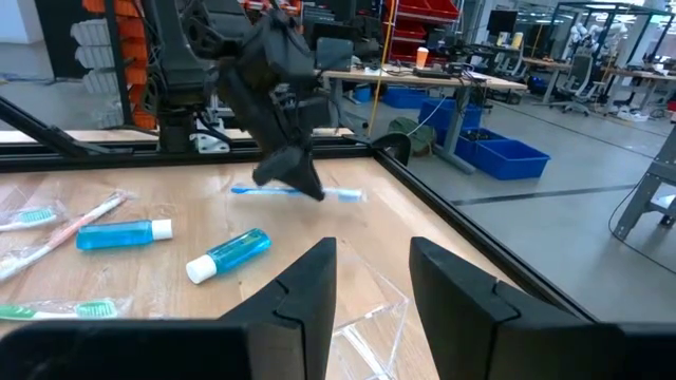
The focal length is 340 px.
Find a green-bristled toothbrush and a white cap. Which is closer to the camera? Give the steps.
Green-bristled toothbrush: pixel (97, 309), depth ≈ 29.4 cm
White cap: pixel (201, 268), depth ≈ 33.4 cm
Compare the depths: 29.4 < 33.4
Answer: green-bristled toothbrush
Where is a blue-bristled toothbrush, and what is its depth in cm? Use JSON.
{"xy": [345, 194], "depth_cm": 52.0}
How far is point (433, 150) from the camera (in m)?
3.139
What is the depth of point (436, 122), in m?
3.146
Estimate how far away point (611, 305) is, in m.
1.612
